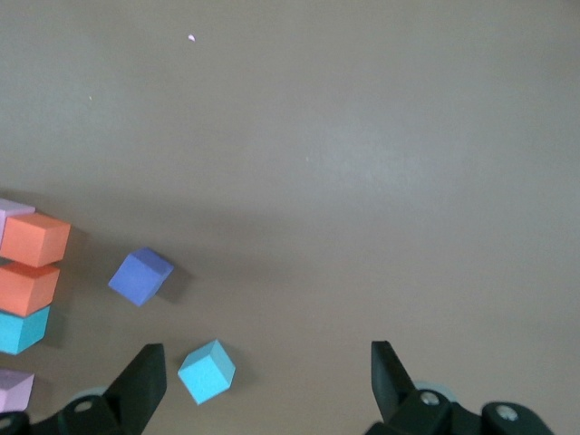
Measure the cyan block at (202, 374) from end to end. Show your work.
True span ≈ 7.8 cm
Edge pixels: (186, 385), (229, 358)
Span in the image = √((229 − 186)² + (385 − 358)²) = 51 px
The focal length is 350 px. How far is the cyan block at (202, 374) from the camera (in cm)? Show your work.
Depth = focal length × true span ÷ span in the image = 350 × 7.8 ÷ 51 = 53.5 cm
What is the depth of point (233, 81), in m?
0.55
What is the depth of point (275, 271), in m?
0.57
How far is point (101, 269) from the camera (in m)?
0.58
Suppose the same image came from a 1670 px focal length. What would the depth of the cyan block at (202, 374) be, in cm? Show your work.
Depth = focal length × true span ÷ span in the image = 1670 × 7.8 ÷ 51 = 255.4 cm
